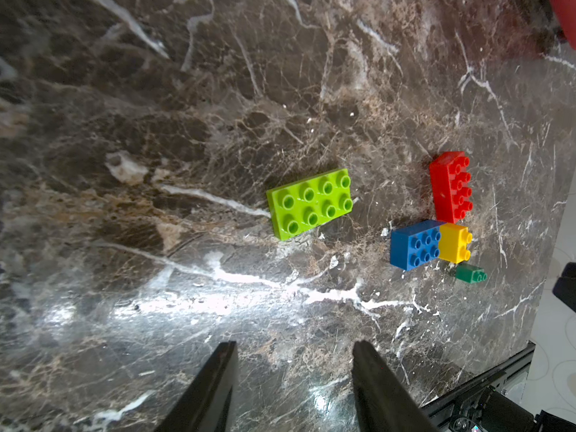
From the camera's view, a person staring at the long lime-green studded plastic brick @ 314,200 hears 'look at the yellow brick @ 456,236'. Which way do they turn, left or right?
right
If a crop box centered on the long lime-green studded plastic brick @ 314,200 were slid until it was centered on the blue brick @ 413,240, would it slide left or right?
right
